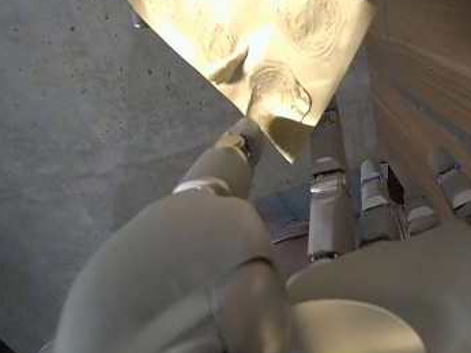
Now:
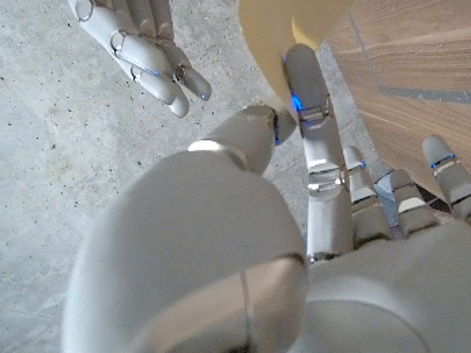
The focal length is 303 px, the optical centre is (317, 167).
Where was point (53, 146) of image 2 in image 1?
[72, 28]
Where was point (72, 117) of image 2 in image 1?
[96, 6]
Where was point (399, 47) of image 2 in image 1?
[416, 54]
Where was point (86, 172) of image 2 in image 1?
[99, 63]
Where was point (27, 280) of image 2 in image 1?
[28, 143]
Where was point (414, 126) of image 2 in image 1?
[411, 132]
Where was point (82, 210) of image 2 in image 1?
[88, 97]
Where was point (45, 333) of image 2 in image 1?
[36, 194]
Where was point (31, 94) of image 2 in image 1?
out of view
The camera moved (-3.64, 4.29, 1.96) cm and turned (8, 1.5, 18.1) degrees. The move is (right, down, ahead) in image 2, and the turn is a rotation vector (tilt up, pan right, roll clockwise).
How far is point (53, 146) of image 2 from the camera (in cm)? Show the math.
In image 1: (72, 28)
Lens distortion: small, but non-square pixels can throw off triangulation
Depth ≈ 74.4 cm
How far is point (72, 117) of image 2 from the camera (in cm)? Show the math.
In image 1: (96, 6)
Lens distortion: small, but non-square pixels can throw off triangulation
Depth ≈ 73.8 cm
